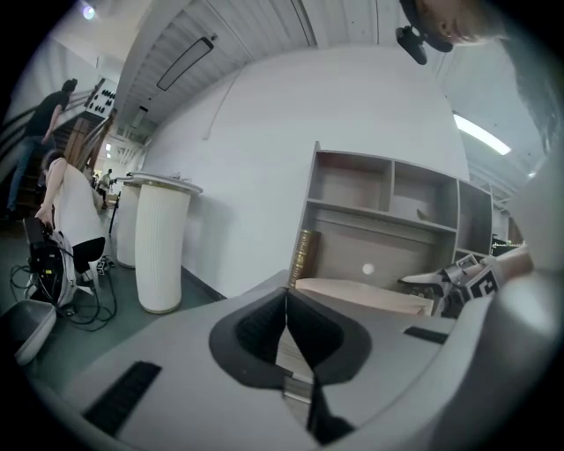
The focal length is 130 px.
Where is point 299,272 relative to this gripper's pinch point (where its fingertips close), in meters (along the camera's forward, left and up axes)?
(0.348, -0.046, -0.118)

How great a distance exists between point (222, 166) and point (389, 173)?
1016 millimetres

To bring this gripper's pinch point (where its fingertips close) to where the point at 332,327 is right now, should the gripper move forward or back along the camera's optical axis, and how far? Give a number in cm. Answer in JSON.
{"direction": "back", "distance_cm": 5.2}

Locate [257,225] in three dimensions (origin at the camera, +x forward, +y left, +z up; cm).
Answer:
(74.3, 14.9, -0.1)

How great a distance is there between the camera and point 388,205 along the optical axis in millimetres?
403

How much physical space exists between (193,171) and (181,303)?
110.9cm

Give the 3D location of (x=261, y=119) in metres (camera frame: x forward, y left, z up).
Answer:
(0.804, 0.164, 0.762)

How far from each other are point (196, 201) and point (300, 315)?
120.7cm

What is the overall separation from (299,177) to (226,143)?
70.5 cm

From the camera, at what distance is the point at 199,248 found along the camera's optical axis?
3.063 ft

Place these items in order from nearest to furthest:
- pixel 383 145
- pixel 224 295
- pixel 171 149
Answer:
pixel 383 145
pixel 224 295
pixel 171 149

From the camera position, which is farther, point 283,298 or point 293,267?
point 293,267

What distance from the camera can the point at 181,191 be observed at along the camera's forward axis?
0.60 metres

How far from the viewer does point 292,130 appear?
0.70 m

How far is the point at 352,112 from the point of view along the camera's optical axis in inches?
22.69

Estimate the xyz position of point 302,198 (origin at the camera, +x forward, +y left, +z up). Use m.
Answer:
(0.656, -0.093, 0.132)

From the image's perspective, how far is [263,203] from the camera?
738 millimetres

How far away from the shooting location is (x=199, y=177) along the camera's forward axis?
1.00 meters

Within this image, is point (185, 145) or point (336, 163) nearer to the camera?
point (336, 163)

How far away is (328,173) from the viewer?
23.54 inches

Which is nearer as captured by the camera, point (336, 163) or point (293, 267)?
point (293, 267)

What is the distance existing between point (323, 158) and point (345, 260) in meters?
0.46

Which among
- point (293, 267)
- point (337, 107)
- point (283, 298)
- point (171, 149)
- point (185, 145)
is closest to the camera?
point (283, 298)

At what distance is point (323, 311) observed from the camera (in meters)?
0.07

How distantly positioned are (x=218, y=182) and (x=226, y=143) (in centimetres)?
34.1

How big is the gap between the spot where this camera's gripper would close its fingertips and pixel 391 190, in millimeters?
491

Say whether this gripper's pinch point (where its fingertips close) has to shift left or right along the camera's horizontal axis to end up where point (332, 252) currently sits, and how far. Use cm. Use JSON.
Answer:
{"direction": "right", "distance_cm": 20.9}
